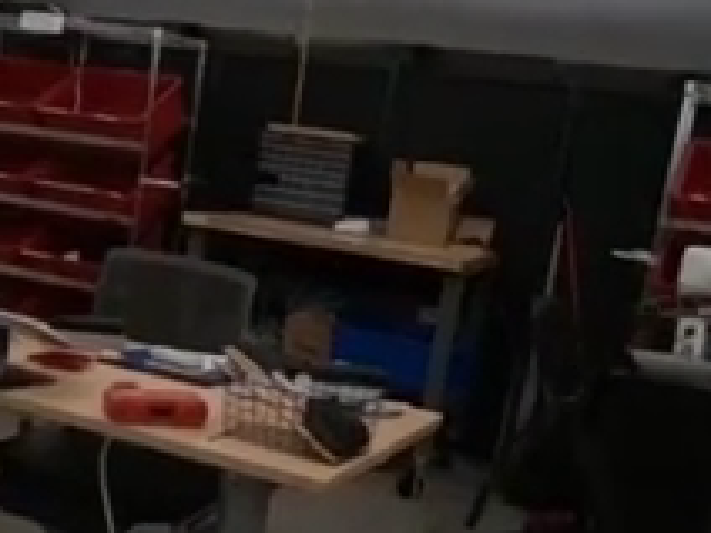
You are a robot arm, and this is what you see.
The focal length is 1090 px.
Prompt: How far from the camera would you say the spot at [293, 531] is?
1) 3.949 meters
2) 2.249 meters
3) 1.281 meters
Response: 1

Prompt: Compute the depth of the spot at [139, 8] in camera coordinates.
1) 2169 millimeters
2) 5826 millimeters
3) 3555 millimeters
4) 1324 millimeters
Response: 2

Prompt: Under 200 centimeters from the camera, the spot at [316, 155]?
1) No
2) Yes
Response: 1

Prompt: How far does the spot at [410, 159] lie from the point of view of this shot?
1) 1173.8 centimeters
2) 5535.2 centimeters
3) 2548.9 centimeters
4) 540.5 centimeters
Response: 4

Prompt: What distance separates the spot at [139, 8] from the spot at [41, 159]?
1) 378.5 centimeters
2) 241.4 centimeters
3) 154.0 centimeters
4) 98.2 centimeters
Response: 4

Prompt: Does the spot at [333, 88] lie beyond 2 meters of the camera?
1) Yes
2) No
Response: 1

